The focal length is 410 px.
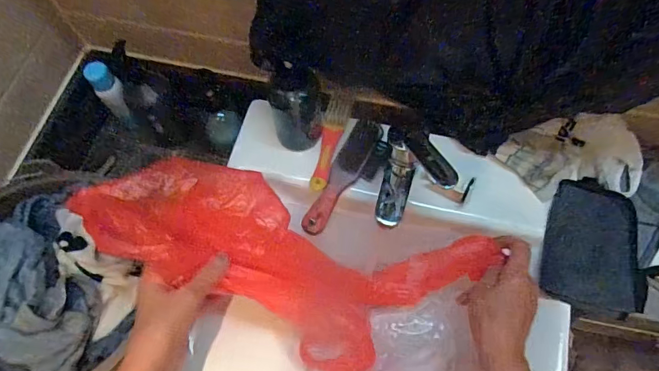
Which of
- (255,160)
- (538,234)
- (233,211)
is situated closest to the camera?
(233,211)

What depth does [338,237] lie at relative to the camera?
1.743 ft

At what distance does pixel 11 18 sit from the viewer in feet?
1.693

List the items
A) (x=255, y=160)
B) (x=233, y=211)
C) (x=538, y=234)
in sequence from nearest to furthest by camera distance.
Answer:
(x=233, y=211) → (x=538, y=234) → (x=255, y=160)

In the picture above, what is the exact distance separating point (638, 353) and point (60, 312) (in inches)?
26.77

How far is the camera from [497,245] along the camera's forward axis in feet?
1.506

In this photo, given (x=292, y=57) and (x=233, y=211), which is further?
(x=292, y=57)

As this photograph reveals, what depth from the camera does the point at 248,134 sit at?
55.6 centimetres

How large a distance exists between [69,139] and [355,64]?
429 mm

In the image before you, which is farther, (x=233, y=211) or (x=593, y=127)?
(x=593, y=127)

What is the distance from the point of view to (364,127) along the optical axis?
521 mm

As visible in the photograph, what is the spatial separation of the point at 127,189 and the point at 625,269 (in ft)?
1.686

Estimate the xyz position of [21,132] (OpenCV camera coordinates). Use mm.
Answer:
(-409, -70, 554)

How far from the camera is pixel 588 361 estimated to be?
544 mm

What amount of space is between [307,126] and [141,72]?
238mm

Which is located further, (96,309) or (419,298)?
(419,298)

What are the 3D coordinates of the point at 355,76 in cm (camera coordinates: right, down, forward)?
(3.1, -13.0, 51.2)

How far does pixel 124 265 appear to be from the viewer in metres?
0.444

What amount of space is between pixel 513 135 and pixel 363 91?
0.186 meters

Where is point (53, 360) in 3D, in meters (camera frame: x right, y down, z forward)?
(-0.265, 0.169, 0.384)

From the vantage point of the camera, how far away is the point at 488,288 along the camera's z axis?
0.416 metres

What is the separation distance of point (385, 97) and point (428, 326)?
28.2 cm

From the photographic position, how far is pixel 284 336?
0.489 metres
